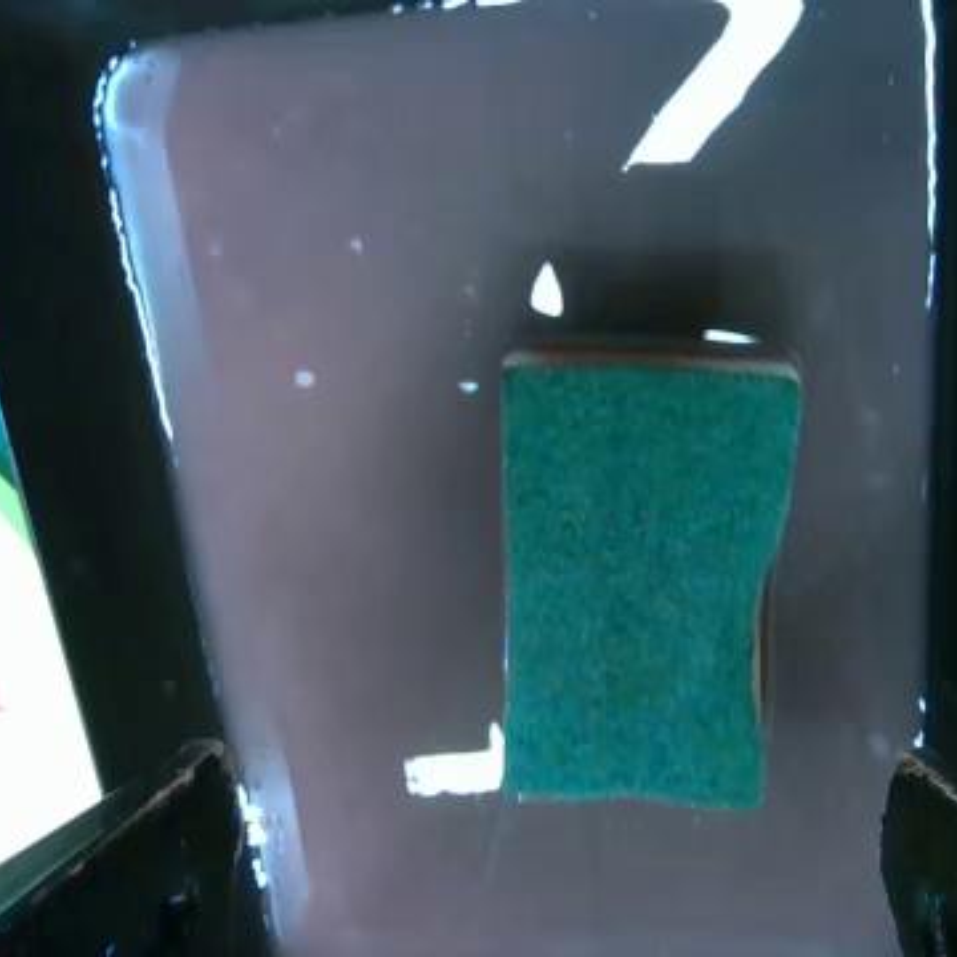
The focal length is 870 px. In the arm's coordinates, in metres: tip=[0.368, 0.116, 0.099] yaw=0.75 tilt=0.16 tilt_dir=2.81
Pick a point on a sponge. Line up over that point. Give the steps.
Sponge: at (649, 437)
Going straight down, the gripper lands at: (586, 542)
Offset right in the image ≈ 0.011 m
Offset up in the image ≈ 0.021 m
Image right, in the arm's axes = (cos(yaw), sin(yaw)) = (cos(0.75), sin(0.75)) = (0.732, 0.682)
Image up, in the arm's axes = (-sin(yaw), cos(yaw)) = (-0.682, 0.732)
Move = offset right × image right + offset up × image up = 0.011 × (0.732, 0.682) + 0.021 × (-0.682, 0.732) = (-0.006, 0.023) m
Goal = tip + move = (0.368, 0.116) + (-0.006, 0.023) = (0.362, 0.139) m
Length of the move = √((-0.006)² + 0.023²) = 0.024 m
Lined up already (within 0.02 m)? 0.024 ≥ 0.02, so no
